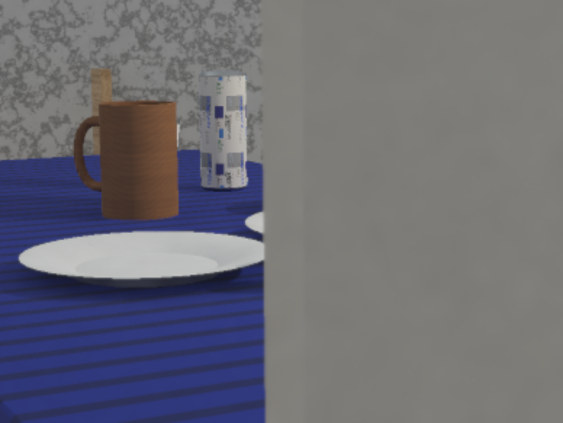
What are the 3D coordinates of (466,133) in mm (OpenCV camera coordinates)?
(44, -18, 282)

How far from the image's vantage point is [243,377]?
0.626m

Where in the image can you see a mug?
(134, 159)

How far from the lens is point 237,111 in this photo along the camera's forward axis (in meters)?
1.336

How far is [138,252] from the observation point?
0.957 metres

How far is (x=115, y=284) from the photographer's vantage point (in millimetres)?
846

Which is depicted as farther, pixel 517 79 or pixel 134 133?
pixel 134 133

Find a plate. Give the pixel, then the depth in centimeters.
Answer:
(144, 258), 93.6 centimeters

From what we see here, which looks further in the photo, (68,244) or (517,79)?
(68,244)

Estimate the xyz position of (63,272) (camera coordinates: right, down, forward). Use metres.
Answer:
(-0.153, 0.043, 0.836)

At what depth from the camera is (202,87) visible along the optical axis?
133.8 centimetres

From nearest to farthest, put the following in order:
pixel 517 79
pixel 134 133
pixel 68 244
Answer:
pixel 517 79 → pixel 68 244 → pixel 134 133

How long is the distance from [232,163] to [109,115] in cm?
23.1

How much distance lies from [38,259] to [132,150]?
0.271 meters

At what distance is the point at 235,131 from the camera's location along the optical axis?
133.8cm

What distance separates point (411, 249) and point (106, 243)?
2.313ft

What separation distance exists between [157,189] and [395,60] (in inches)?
35.16

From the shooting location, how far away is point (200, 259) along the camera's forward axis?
36.55 inches

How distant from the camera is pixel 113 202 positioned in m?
1.154

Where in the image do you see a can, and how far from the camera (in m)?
(222,131), 1.334 m
